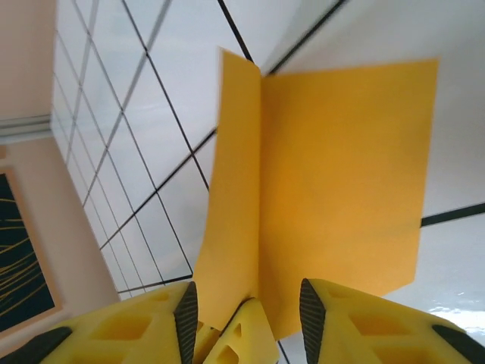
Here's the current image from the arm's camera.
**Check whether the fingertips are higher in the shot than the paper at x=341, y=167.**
No.

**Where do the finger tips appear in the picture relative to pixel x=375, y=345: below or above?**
Above.

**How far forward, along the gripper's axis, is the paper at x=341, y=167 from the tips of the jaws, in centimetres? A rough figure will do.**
7 centimetres.

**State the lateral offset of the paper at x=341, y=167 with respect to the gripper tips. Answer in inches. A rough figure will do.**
2 inches to the right.

